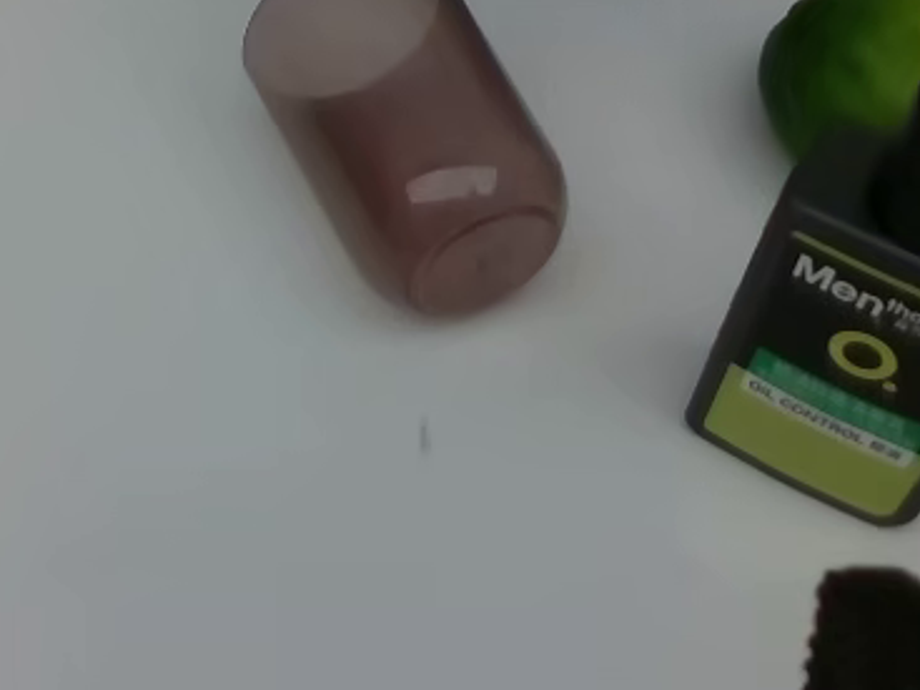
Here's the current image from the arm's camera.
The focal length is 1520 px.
- If a cloth is pulled across the picture starting from the left edge, which gets covered first: the dark bottle at pixel <888, 334> or the cup?
= the cup
- Pushing the green fruit at pixel <863, 43> away from the cup: left or right, camera view?
= right
- With image rows numbered from the top starting at zero, is the row number of the green fruit at pixel <863, 43> larger than that of the cup?
= no
